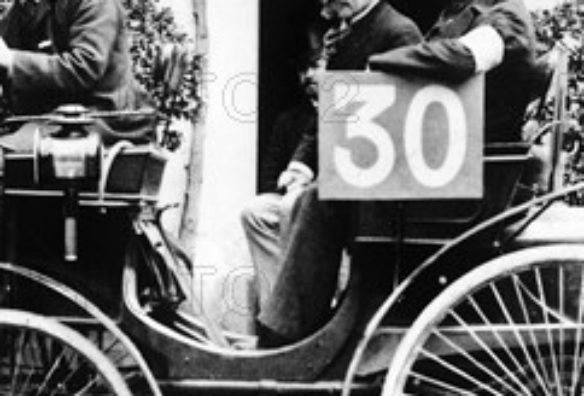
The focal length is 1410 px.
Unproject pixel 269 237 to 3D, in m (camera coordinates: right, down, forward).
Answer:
(-0.08, 0.14, 4.96)

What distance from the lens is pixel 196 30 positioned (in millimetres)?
8302

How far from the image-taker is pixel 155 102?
5.66 m

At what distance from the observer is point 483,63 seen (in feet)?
13.9

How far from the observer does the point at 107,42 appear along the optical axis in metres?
4.75

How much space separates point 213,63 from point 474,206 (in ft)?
13.6

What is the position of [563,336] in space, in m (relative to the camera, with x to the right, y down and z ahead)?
(0.84, 0.43, 4.38)

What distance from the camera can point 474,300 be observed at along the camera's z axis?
4625mm

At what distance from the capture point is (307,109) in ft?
25.4

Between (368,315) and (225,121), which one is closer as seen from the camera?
(368,315)

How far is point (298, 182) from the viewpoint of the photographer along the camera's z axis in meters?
5.02

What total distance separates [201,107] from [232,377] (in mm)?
3857

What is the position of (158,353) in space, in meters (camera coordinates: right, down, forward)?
(-0.43, 0.50, 4.52)

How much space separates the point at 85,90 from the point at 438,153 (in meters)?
1.26

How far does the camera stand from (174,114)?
25.3 ft

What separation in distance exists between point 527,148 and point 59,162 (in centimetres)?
147

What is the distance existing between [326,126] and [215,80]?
4165 mm

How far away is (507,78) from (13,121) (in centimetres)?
162

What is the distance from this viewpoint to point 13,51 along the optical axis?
4592 mm

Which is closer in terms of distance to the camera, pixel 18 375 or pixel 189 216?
pixel 18 375

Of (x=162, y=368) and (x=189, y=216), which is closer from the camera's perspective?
(x=162, y=368)
